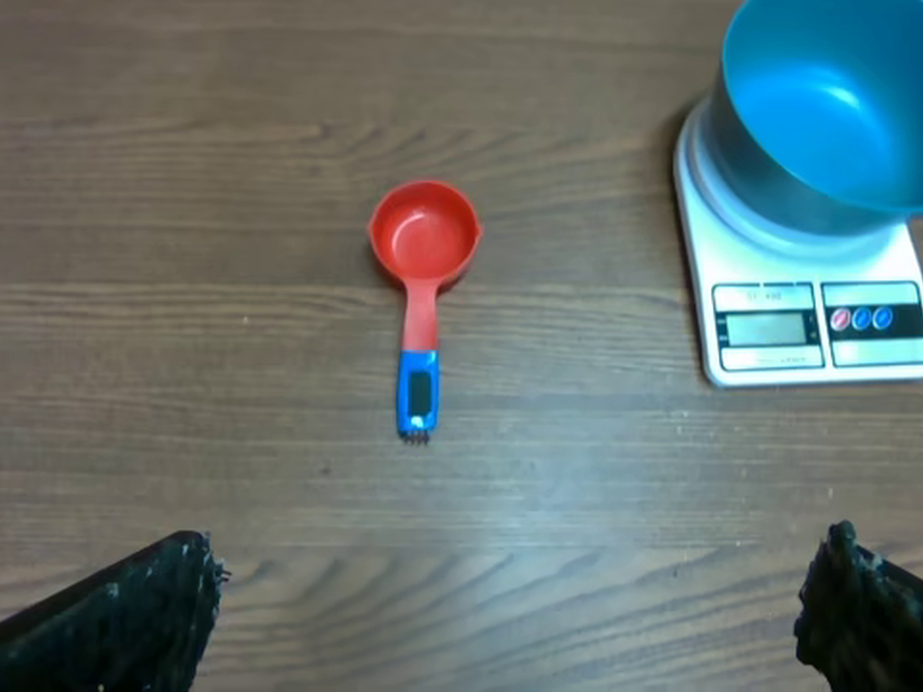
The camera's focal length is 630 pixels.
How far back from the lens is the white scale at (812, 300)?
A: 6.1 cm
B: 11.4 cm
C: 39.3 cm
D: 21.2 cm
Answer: C
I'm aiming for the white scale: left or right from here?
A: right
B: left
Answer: A
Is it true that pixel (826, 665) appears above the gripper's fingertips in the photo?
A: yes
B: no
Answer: B
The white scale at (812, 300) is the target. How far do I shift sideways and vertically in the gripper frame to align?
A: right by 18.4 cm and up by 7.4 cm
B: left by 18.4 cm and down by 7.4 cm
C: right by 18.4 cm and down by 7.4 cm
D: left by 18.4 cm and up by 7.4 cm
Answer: C
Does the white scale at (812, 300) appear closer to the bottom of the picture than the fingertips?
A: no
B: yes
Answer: A
